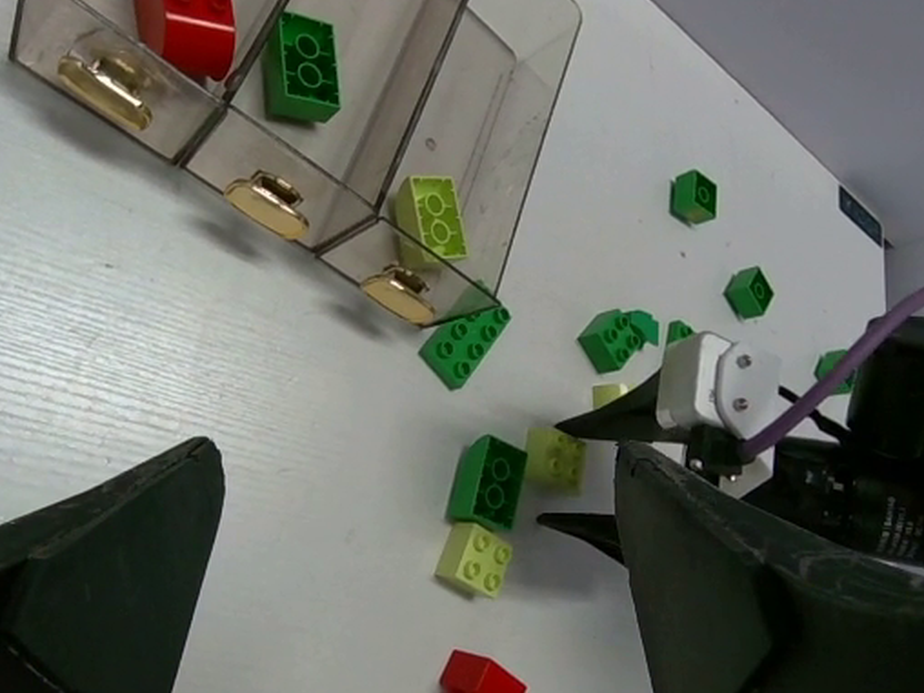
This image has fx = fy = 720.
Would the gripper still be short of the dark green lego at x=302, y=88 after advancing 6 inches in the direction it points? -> yes
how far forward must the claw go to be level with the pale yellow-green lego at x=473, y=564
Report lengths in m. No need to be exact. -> 0.08 metres
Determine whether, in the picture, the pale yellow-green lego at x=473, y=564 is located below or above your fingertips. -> below
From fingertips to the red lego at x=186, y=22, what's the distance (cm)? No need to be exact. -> 26 centimetres
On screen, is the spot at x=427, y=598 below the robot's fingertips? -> yes
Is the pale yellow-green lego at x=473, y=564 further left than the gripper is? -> no
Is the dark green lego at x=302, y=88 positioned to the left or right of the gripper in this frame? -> left
